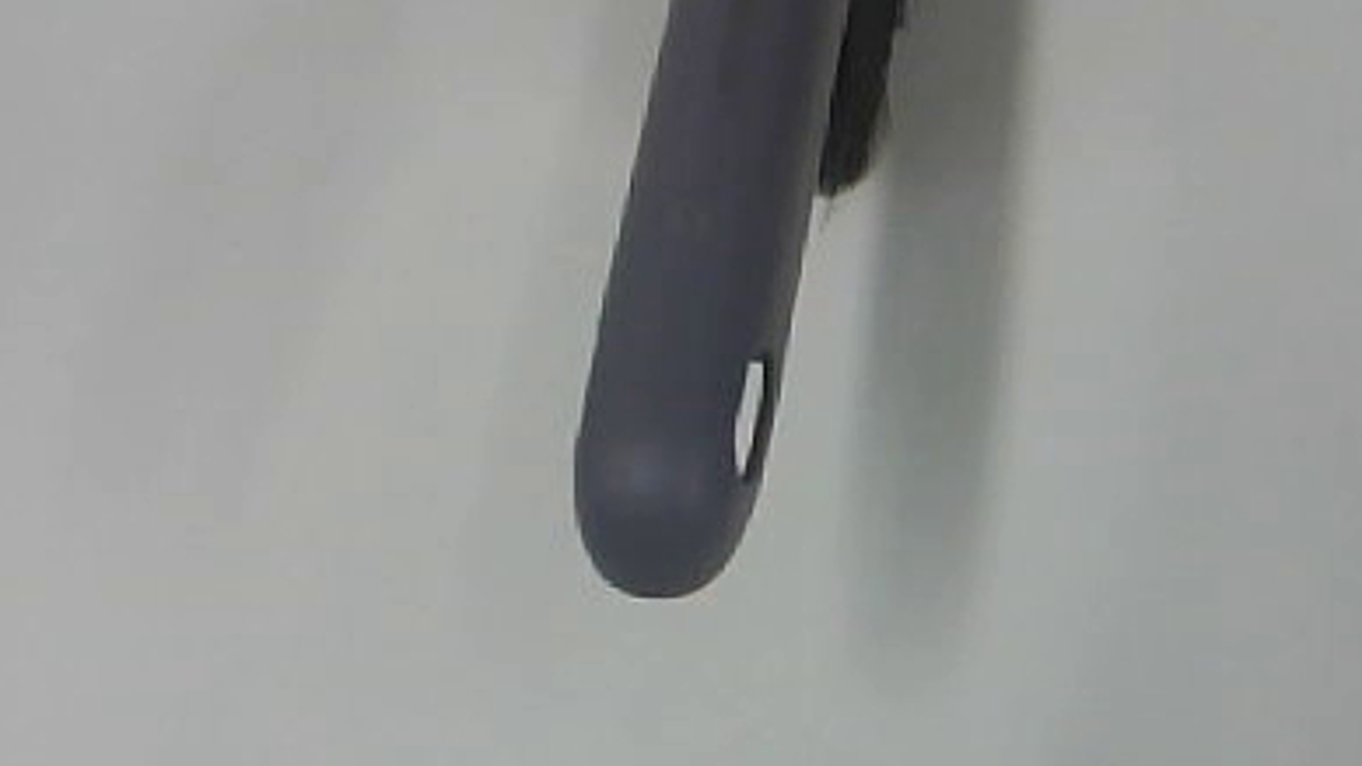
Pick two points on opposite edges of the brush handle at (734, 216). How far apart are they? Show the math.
Physical size ≈ 2.9 cm
Edge pixels: (630, 195), (808, 232)
Size in the image = √((808 - 630)² + (232 - 195)²) = 182 px
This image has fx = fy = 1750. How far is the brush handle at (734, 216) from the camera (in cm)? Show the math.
Distance = focal length · physical size / size in the image = 1750 · 2.9 / 182 = 27.9 cm
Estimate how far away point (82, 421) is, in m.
0.413
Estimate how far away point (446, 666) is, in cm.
39.5
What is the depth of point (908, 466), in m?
0.399
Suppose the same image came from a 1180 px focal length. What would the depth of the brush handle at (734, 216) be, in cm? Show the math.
Distance = focal length · physical size / size in the image = 1180 · 2.9 / 182 = 18.8 cm
